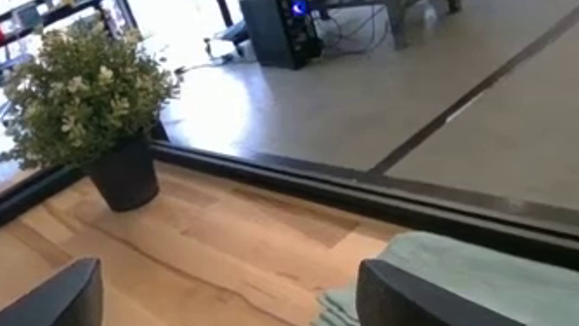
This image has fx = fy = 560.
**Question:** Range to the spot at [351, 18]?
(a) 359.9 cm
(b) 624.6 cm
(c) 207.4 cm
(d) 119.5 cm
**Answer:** a

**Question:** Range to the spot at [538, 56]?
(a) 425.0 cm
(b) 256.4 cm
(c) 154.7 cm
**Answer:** b

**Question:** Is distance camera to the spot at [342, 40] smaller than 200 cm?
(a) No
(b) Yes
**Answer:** a

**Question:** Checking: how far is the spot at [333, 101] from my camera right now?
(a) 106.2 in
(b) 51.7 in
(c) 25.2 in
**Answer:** a

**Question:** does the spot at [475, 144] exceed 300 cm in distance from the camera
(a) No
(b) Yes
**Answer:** a

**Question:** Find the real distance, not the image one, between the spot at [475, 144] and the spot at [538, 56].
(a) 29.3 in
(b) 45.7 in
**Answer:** a

